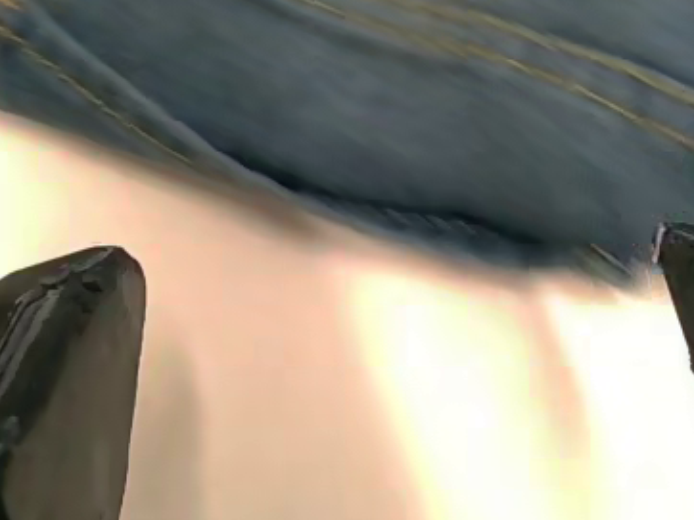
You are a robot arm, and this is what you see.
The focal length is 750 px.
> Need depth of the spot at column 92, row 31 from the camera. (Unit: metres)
0.166 metres
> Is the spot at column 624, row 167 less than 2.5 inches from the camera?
No
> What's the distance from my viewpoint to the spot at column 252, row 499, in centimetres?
15.6 centimetres
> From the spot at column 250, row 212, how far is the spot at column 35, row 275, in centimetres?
9.8 centimetres
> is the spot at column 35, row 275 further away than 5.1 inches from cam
No
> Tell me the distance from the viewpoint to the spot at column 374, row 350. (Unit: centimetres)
16.2 centimetres
